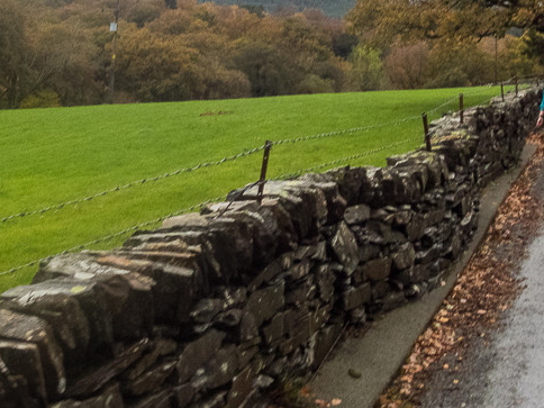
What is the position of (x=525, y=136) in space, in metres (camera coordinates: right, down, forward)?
(6.21, -1.73, 18.69)

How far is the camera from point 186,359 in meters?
4.24

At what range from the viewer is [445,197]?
30.1ft

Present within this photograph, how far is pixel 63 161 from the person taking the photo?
55.1 ft

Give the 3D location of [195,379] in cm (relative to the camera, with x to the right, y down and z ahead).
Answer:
(-46, 100, 439)

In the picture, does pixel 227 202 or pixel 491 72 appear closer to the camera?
pixel 227 202

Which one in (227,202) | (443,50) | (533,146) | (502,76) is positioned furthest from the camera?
(502,76)

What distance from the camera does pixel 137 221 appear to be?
9964 millimetres

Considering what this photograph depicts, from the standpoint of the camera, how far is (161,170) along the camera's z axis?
49.7 feet

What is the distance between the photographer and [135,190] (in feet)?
41.6

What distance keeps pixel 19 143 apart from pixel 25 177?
18.1 ft

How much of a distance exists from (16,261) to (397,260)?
4.13m

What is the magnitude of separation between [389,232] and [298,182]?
174 centimetres

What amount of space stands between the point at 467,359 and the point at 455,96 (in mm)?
24083

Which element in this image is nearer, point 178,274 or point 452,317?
point 178,274

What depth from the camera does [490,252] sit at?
10074mm

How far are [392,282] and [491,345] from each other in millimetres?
1129

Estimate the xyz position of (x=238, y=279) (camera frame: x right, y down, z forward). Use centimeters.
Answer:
(-22, 47, 483)

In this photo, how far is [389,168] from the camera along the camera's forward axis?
26.2ft

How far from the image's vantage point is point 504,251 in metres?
10.1

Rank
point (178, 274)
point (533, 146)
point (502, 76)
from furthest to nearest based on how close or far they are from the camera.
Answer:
point (502, 76), point (533, 146), point (178, 274)

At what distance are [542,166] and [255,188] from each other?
1203 cm

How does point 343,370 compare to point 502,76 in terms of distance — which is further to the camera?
point 502,76
